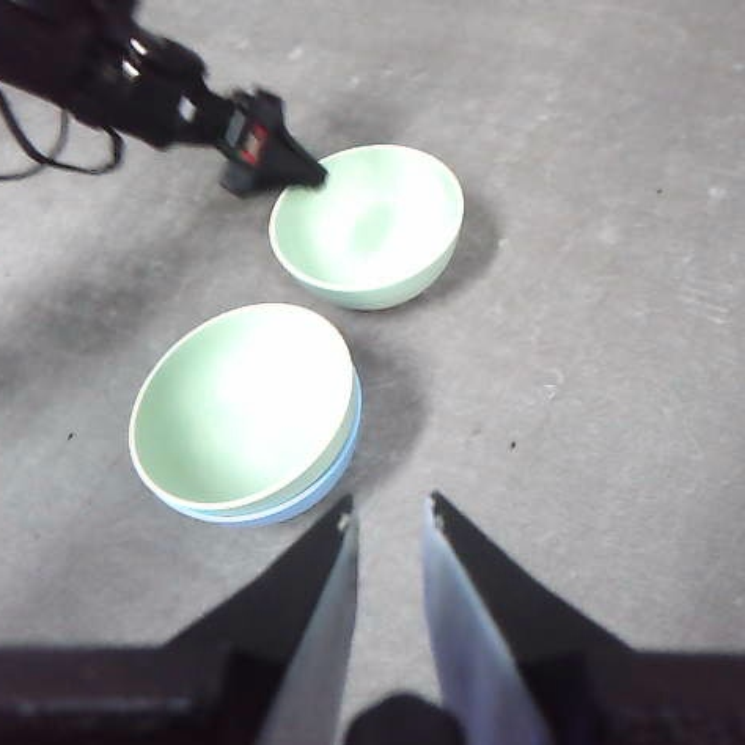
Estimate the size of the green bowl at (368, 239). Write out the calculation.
Physical size ≈ 13.4 cm
Opposite edges: (301, 283), (445, 167)
Apparent size = √((445 - 301)² + (283 - 167)²) = 185 px
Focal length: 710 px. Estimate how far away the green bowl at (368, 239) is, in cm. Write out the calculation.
Depth = focal length · physical size / apparent size = 710 · 13.4 / 185 = 51.4 cm
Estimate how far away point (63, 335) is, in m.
0.541
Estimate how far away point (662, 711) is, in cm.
5.3
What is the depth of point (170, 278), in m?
0.559
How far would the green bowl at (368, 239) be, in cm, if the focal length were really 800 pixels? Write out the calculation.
Depth = focal length · physical size / apparent size = 800 · 13.4 / 185 = 57.9 cm
